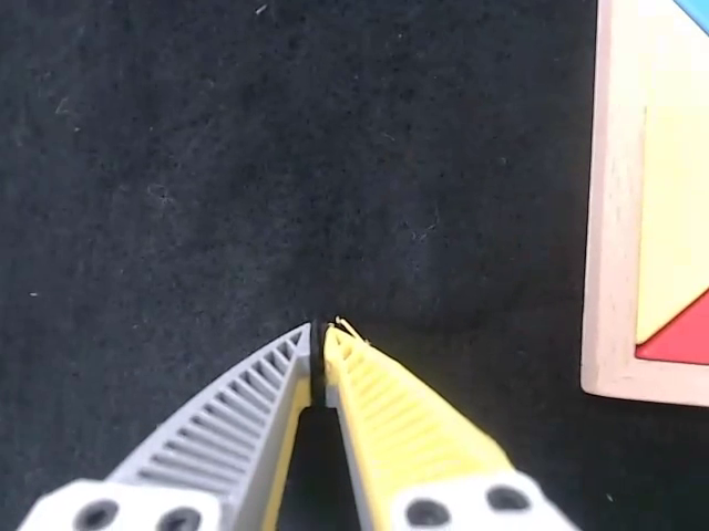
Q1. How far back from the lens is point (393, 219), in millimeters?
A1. 135 millimeters.

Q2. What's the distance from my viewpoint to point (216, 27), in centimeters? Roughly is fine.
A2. 14 centimeters.

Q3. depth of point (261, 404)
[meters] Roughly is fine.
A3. 0.10 meters.

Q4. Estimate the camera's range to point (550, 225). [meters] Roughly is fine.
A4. 0.13 meters.

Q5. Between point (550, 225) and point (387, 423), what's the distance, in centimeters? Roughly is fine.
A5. 7 centimeters.

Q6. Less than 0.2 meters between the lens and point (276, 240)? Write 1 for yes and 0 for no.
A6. 1

